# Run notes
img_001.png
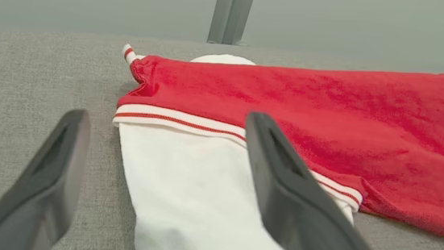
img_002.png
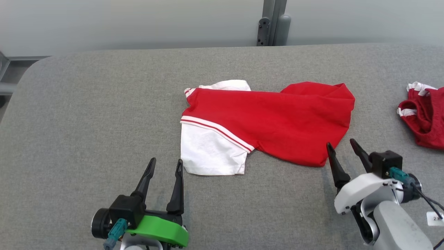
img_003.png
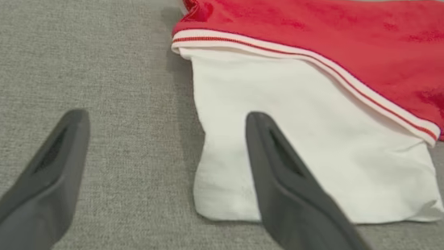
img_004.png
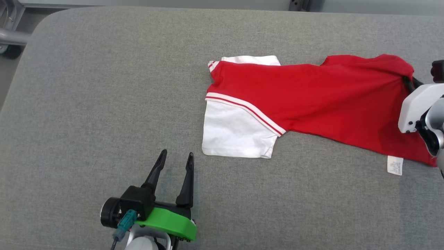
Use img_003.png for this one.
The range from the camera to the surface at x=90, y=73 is 218 millimeters.
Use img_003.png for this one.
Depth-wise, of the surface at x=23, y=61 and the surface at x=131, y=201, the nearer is the surface at x=131, y=201.
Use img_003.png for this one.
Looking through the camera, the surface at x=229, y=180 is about 186 millimeters away.
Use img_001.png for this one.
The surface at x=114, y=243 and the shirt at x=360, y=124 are 200 millimeters apart.
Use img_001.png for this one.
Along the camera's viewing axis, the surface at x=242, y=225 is 224 millimeters out.
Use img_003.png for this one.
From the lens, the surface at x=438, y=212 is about 211 millimeters away.
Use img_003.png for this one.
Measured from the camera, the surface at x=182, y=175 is 187 millimeters away.
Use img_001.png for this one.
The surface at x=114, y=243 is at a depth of 204 millimeters.
